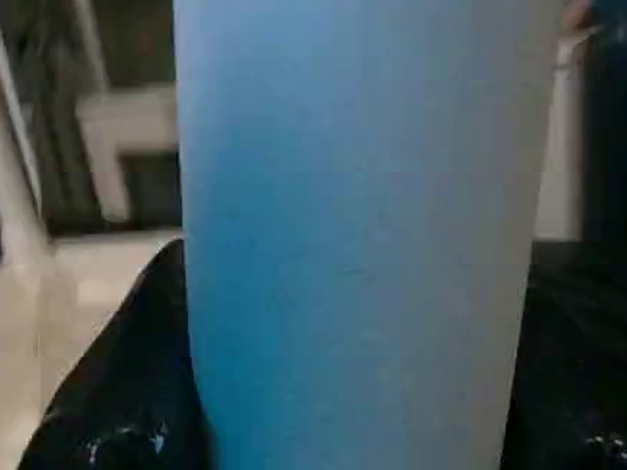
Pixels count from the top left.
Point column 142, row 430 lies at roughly 6.3 centimeters from the camera.
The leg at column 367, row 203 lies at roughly 5.8 centimeters from the camera.
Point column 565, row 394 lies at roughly 7.0 centimeters from the camera.
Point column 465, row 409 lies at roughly 6.9 centimeters from the camera.
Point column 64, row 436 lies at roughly 6.2 centimeters from the camera.
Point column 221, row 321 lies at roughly 6.8 centimeters from the camera.
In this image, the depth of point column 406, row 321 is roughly 6.2 centimeters.
